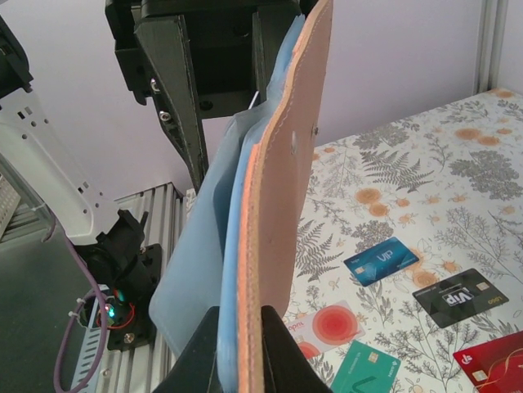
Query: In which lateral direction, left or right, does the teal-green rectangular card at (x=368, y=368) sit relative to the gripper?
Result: right
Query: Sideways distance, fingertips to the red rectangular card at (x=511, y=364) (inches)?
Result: right 10.3
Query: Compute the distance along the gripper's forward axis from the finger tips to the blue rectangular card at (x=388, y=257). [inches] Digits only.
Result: 13.2
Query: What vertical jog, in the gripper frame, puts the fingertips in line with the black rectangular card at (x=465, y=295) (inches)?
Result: down 8.1
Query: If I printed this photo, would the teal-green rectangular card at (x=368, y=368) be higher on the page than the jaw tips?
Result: no
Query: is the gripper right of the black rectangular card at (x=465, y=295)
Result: no
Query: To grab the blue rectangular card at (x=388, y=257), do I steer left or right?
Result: right
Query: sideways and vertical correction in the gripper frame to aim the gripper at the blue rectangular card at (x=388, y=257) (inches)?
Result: right 7.7 / down 8.2
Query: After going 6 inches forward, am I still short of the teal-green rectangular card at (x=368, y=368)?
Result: yes
